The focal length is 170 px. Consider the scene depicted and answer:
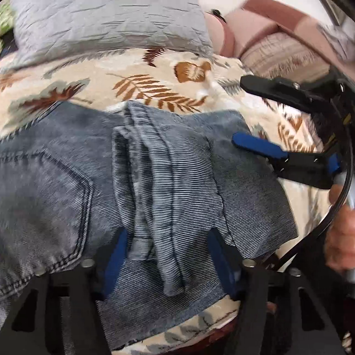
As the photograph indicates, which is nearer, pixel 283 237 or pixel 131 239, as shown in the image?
pixel 131 239

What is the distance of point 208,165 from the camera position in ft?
0.464

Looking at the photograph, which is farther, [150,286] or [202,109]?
[202,109]

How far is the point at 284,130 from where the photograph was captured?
0.349 meters

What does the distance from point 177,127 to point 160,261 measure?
0.108 meters

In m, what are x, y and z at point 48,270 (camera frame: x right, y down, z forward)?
(-0.090, 0.064, 0.078)

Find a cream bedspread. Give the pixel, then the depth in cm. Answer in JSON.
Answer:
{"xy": [101, 79], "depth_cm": 24.1}

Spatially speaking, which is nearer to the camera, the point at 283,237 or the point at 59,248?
the point at 59,248

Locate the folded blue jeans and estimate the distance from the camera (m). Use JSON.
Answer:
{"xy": [63, 177], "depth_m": 0.114}

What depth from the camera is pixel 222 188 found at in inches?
5.60

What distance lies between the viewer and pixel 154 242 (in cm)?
10.5

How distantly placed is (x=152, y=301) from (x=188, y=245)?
50 mm

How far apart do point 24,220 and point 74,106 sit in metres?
0.129

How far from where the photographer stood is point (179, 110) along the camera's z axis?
0.238m

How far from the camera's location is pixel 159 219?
0.356 feet

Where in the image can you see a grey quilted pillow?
(109, 27)

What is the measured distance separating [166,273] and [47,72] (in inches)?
16.31

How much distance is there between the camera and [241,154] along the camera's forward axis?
167 mm

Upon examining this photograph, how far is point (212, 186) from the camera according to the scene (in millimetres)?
137

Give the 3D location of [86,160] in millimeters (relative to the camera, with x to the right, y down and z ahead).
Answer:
(-77, -15, 127)
